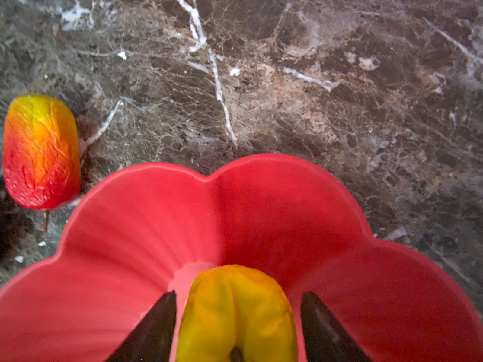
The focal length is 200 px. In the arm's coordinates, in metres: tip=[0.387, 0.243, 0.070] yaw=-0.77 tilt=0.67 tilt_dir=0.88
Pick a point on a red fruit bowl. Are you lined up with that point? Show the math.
Red fruit bowl: at (161, 223)
Where the gripper would land if lowered vertically: (235, 300)
Offset right in the picture ≈ -0.048 m
Offset up in the picture ≈ 0.034 m
Picture right, in the arm's axes = (cos(yaw), sin(yaw)) = (cos(-0.77), sin(-0.77)) = (0.718, -0.696)
Picture up, in the arm's axes = (-sin(yaw), cos(yaw)) = (0.696, 0.718)
Move = offset right · picture right + offset up · picture up = -0.048 · (0.718, -0.696) + 0.034 · (0.696, 0.718) = (-0.011, 0.058) m
Target = tip + move = (0.387, 0.243) + (-0.011, 0.058) = (0.376, 0.301) m
Distance to move = √((-0.011)² + 0.058²) = 0.059 m
Lined up (within 0.02 m)? 0.059 ≥ 0.02, so no
